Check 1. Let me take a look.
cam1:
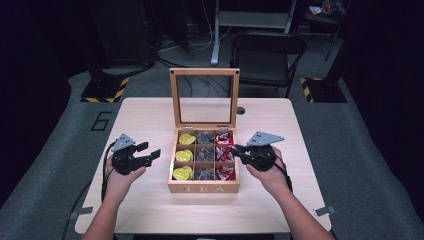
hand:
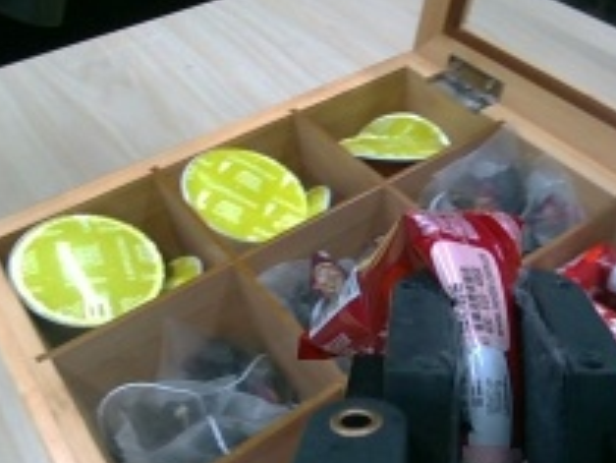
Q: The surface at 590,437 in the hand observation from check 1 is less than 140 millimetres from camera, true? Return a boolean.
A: true
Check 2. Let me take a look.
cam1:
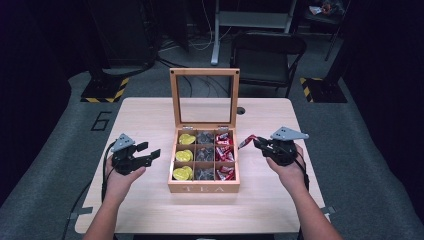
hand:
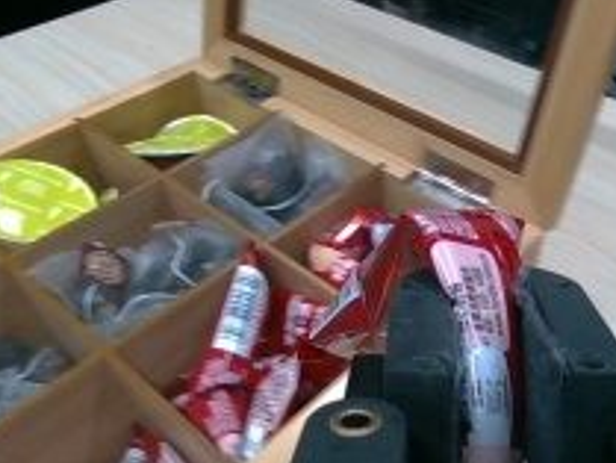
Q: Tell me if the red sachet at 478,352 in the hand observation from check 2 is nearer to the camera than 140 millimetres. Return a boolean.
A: true
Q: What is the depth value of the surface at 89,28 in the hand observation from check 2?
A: 605 millimetres
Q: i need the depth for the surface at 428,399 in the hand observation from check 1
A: 69 millimetres
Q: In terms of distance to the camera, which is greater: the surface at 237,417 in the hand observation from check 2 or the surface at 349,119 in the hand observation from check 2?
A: the surface at 349,119 in the hand observation from check 2
